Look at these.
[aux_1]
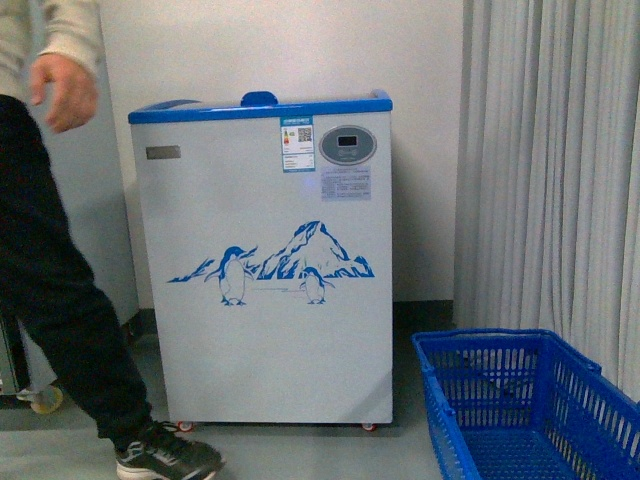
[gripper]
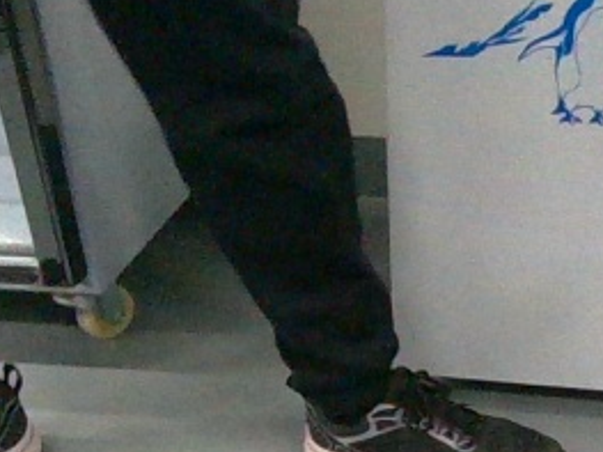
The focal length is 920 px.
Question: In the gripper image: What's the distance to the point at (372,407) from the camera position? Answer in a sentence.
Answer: The point at (372,407) sits 87.1 centimetres from the camera.

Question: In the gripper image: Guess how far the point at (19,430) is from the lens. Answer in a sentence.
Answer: The photo places the point at (19,430) at a depth of 97.0 centimetres.

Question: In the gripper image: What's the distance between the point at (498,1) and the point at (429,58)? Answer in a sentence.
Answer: From the point at (498,1) to the point at (429,58) it is 8.2 centimetres.

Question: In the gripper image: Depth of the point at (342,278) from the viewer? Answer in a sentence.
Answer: The z-distance from the camera to the point at (342,278) is 81.2 centimetres.

